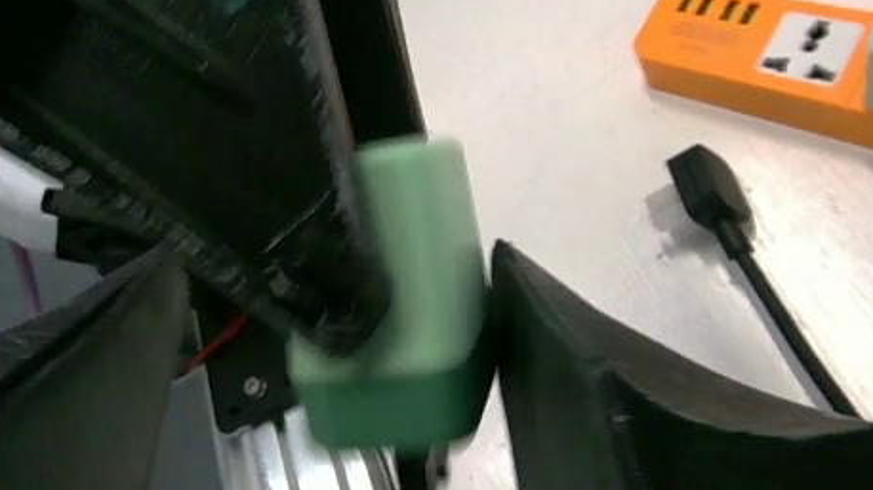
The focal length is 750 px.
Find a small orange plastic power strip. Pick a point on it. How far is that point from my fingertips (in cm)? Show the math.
Where the fingertips would meet: at (332, 265), depth ~ 14.9 cm
Small orange plastic power strip: at (778, 60), depth ~ 33.8 cm
Forward = object depth - fingertip depth = 33.8 - 14.9 = 18.9 cm
Right of the fingertips ~ 19.6 cm
Down from the fingertips ~ -6.9 cm
Total distance = sqrt(forward**2 + right**2 + down**2) = sqrt(18.9**2 + 19.6**2 + (-6.9)**2) = 28.1 cm
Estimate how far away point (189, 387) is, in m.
0.467
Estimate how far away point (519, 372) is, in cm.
12.0
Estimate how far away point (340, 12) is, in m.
0.146
